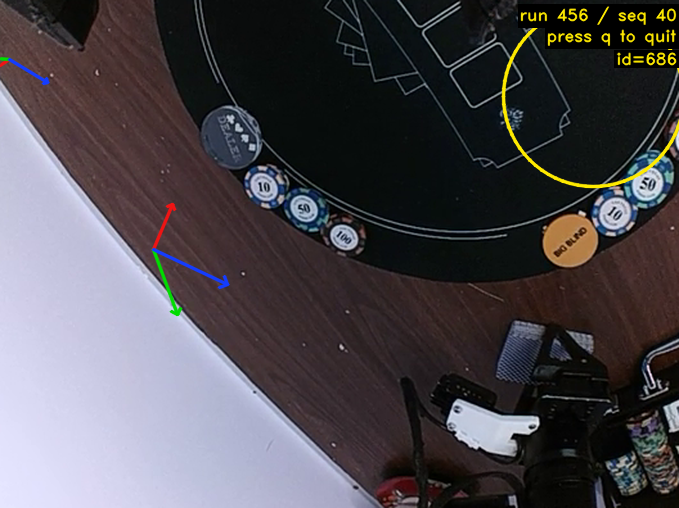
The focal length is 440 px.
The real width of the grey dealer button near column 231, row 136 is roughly 6.1 centimeters.
